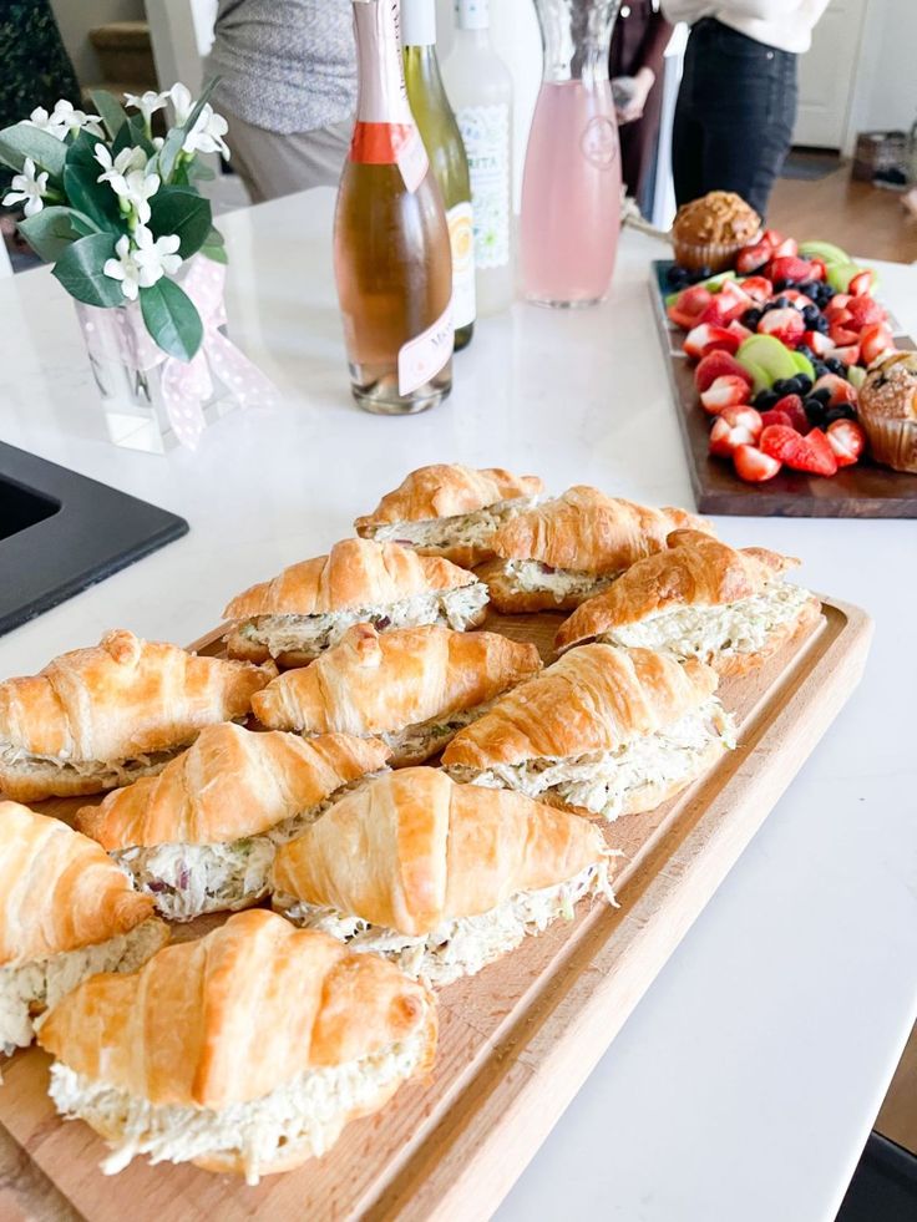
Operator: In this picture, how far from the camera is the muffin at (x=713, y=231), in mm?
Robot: That's 1129 mm.
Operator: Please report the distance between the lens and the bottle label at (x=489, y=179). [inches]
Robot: Maybe 40.1 in.
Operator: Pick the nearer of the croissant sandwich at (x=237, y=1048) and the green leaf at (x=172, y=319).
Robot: The croissant sandwich, it seems.
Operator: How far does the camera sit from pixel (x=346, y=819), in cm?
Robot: Looks like 58.0 cm.
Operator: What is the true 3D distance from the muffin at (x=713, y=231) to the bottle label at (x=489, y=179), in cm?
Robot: Looks like 21.1 cm.
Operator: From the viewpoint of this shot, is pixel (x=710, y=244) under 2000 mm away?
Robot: yes
